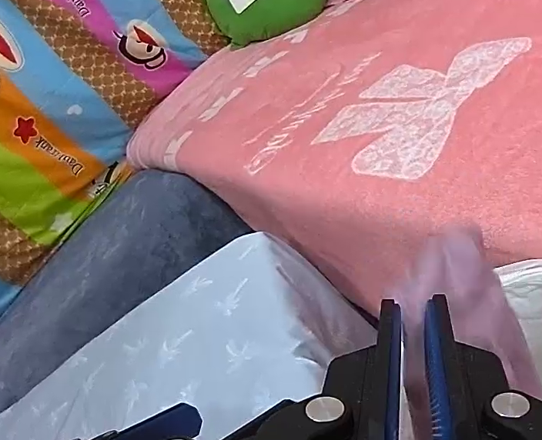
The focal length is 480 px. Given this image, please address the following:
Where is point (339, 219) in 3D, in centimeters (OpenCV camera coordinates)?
(7.4, 0.0, 51.3)

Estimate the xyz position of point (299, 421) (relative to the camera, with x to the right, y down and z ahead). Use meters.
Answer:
(0.003, 0.035, 0.079)

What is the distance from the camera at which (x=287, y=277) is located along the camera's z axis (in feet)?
1.804

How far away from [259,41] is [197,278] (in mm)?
884

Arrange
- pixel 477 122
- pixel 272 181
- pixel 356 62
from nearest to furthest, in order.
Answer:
pixel 477 122, pixel 272 181, pixel 356 62

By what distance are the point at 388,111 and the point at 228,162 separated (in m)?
0.283

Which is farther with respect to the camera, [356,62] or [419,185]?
[356,62]

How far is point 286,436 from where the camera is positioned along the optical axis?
0.247 feet

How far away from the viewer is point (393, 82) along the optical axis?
0.617 m

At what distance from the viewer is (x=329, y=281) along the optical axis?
0.608 meters

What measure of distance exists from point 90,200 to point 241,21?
2.094ft

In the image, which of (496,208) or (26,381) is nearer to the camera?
(496,208)

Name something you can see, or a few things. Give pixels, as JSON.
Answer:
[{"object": "blurred purple bag", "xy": [466, 292]}]

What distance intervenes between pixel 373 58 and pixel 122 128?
767 millimetres

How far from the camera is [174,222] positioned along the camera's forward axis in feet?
3.115

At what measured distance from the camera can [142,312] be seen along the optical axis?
654mm

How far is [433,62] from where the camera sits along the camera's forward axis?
59.7 cm

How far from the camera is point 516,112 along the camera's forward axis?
1.362 feet
